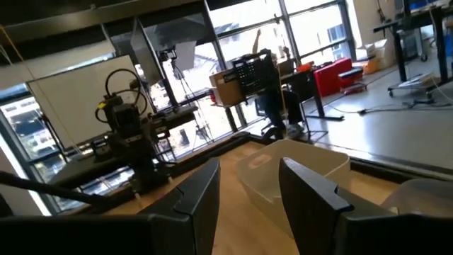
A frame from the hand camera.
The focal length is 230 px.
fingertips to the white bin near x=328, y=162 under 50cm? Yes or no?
yes
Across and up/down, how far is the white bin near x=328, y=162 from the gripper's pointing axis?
15.9cm to the right, 14.1cm down
